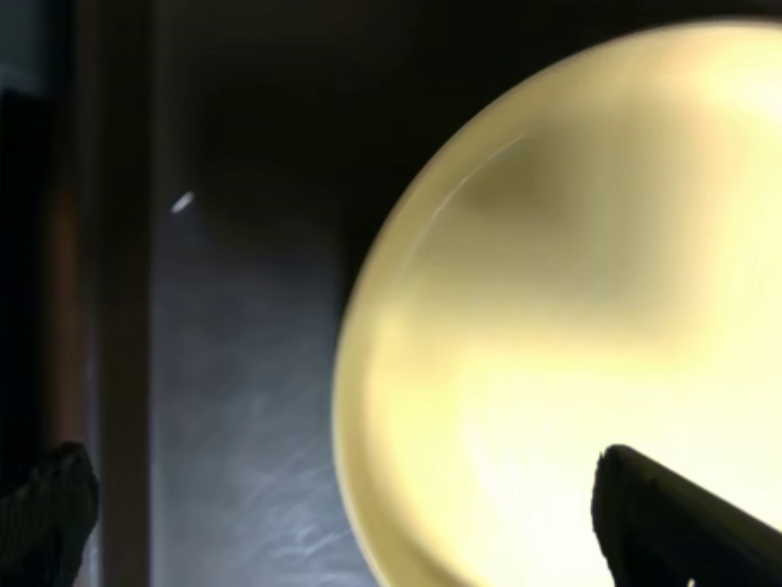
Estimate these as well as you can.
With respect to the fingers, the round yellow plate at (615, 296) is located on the right.
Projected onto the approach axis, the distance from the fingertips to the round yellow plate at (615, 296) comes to 7 centimeters.
